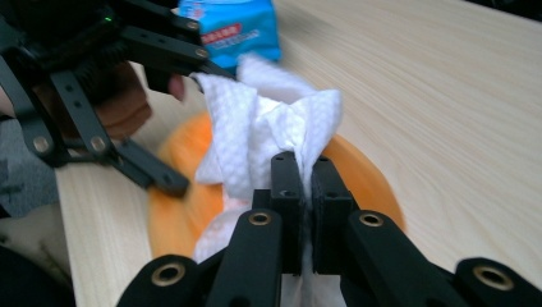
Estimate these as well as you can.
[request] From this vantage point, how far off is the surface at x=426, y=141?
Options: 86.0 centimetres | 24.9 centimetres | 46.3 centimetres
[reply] 24.9 centimetres
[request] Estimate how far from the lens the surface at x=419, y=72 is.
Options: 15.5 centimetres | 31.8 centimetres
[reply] 31.8 centimetres
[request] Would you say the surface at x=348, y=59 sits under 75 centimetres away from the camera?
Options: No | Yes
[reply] Yes
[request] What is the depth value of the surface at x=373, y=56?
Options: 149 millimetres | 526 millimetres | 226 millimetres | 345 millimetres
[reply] 345 millimetres
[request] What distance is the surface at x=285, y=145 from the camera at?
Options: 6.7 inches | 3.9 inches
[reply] 3.9 inches
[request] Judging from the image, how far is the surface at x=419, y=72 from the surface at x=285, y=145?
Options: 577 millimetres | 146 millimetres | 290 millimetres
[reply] 290 millimetres
